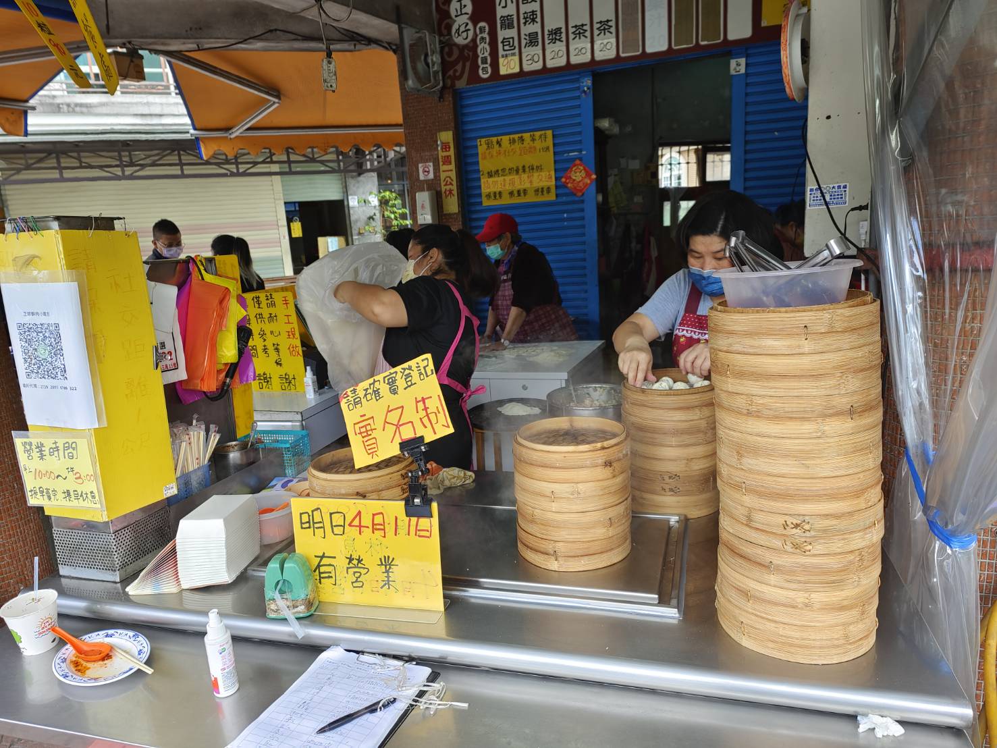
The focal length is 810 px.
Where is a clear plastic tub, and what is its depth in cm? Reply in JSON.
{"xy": [789, 285], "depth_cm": 128.8}
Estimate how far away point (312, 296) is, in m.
2.450
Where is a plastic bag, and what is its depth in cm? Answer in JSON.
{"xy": [343, 319], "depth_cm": 247.6}
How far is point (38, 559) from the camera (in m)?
1.819
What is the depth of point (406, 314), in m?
2.405
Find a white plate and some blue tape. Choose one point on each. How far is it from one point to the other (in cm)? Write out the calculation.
White plate: pixel (100, 670), depth ~ 150.8 cm
Blue tape: pixel (934, 510), depth ~ 134.7 cm
Gap across the image ~ 149.3 cm
Depth gap = 150.8 - 134.7 = 16.1 cm
Distance = sqrt(gap across the image**2 + depth gap**2) = sqrt(149.3**2 + 16.1**2) = 150.2 cm
